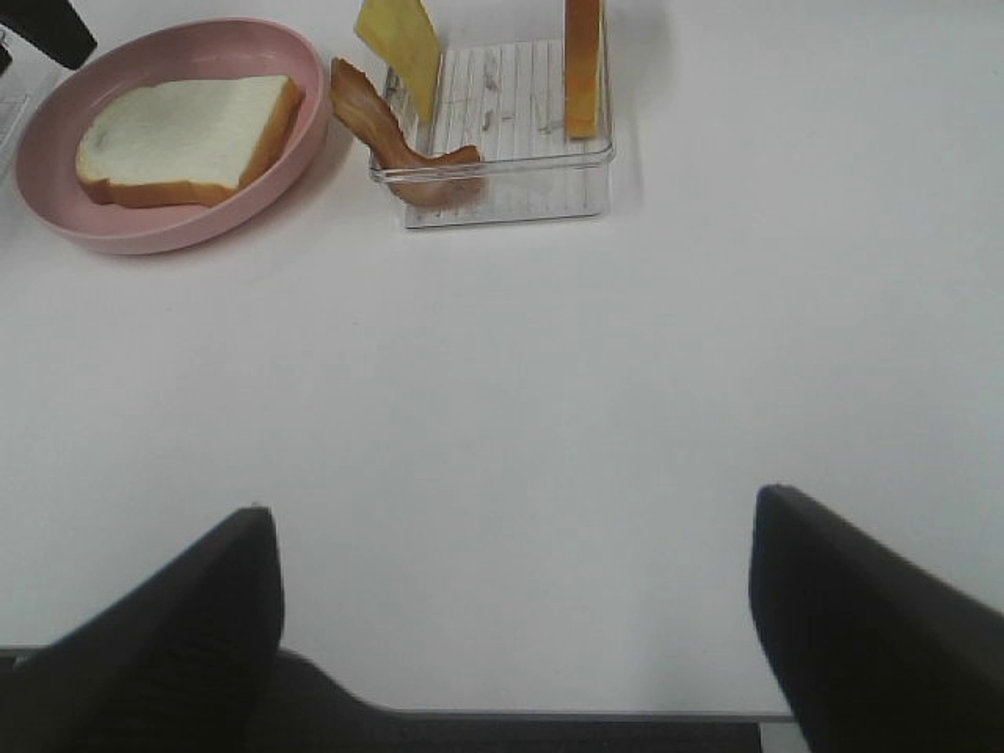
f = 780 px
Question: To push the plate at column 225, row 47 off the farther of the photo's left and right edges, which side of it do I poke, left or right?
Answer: left

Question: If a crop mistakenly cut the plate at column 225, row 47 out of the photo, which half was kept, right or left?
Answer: right

